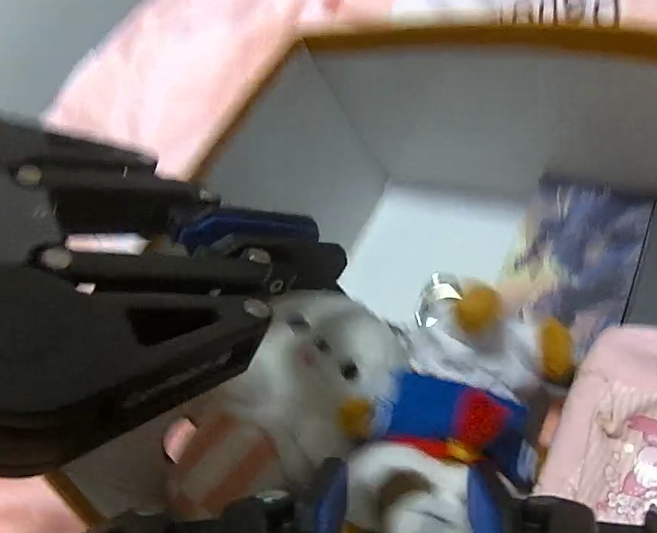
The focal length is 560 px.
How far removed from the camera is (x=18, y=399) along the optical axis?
0.100m

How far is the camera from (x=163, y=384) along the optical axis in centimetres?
12.8

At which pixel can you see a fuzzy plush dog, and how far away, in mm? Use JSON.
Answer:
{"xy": [418, 511], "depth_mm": 124}

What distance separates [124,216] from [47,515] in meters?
0.238

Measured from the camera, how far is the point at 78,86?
546 millimetres

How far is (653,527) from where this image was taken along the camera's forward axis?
7.3 cm

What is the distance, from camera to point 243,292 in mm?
158

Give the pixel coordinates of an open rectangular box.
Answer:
(569, 36)

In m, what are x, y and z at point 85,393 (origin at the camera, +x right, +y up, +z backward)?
(-0.052, -0.025, -0.110)

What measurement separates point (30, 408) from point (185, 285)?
5.7cm

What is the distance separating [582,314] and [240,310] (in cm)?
11.6

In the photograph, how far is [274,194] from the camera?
25.1cm

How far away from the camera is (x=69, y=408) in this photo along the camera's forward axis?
0.107 m

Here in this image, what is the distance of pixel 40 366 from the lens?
4.24 inches

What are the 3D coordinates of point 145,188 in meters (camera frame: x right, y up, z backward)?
(-0.058, 0.026, -0.172)

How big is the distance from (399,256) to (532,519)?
0.175 meters
